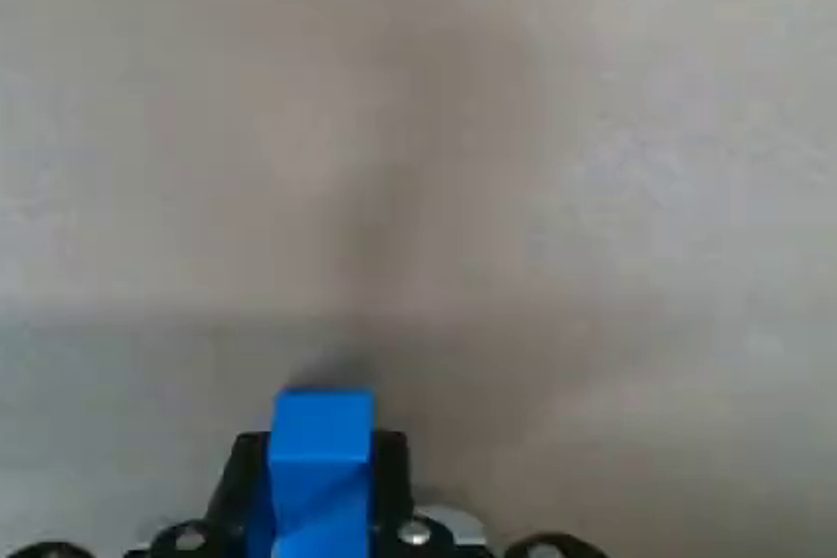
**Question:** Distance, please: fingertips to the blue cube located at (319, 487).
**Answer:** about 1.7 centimeters

